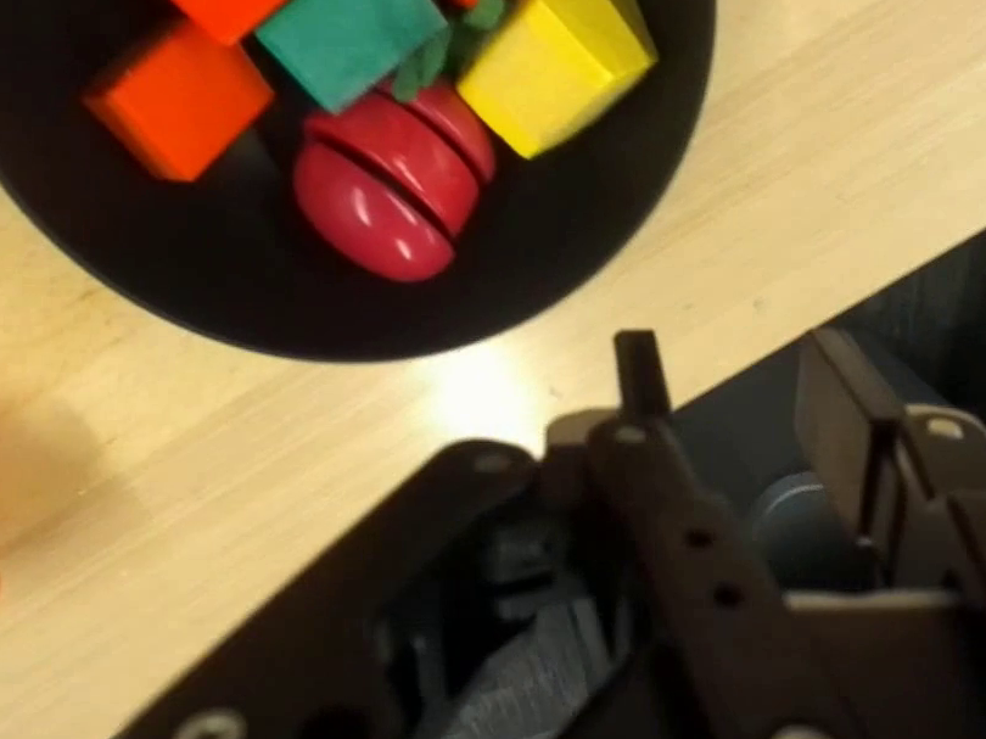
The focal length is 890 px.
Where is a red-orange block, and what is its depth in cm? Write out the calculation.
Pixel: (183, 98)
Opposite edges: (129, 147), (232, 46)
Size in the image = √((232 − 129)² + (147 − 46)²) = 144 px
Physical size ≈ 3.7 cm
Depth = focal length × physical size ÷ size in the image = 890 × 3.7 ÷ 144 = 22.9 cm
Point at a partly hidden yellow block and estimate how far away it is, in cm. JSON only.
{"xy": [566, 55], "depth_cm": 21.7}
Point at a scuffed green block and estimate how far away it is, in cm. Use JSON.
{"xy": [349, 28], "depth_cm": 22.0}
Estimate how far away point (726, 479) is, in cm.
132.3
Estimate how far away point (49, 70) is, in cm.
21.3
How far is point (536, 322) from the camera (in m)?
0.347
